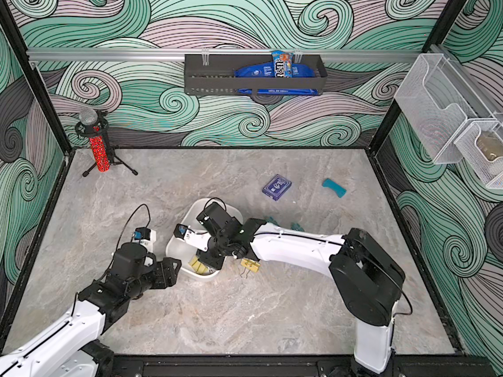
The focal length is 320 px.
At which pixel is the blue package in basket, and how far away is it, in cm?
(283, 66), 91.8 cm
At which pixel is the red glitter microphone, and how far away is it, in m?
(101, 158), 1.042 m
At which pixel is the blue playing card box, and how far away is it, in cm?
(275, 188), 109.0 cm
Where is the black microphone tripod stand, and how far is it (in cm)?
(99, 129), 95.5 cm
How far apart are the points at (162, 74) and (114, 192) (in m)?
0.425
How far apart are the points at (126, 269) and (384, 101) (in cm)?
101.0
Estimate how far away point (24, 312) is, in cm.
84.8
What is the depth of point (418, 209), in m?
1.029
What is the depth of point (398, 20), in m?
0.909
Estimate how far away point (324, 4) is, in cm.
88.4
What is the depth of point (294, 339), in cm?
80.8
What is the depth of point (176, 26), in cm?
94.3
